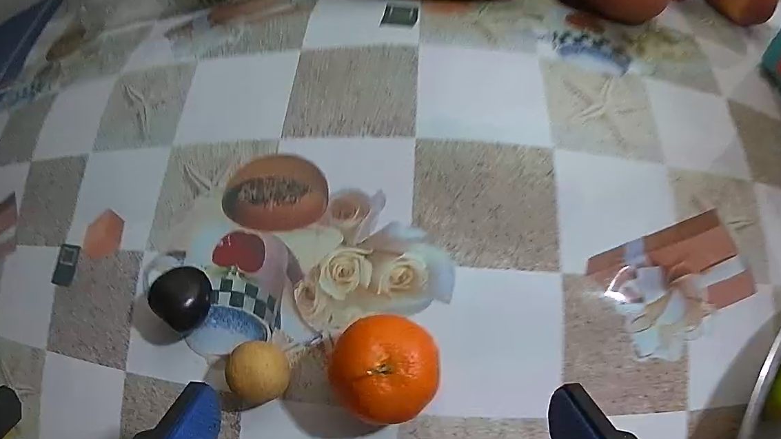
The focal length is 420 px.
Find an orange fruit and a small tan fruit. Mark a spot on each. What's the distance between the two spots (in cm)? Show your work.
Orange fruit: at (384, 363), depth ≈ 13.6 cm
Small tan fruit: at (258, 373), depth ≈ 15.1 cm
Offset across the image ≈ 4.8 cm
Depth offset = 15.1 − 13.6 = 1.5 cm
Straight-line distance = √(offset across the image² + depth offset²) = √(4.8² + 1.5²) = 5.0 cm
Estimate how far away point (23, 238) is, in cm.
20.5
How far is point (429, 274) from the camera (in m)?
0.176
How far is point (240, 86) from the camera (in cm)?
21.3
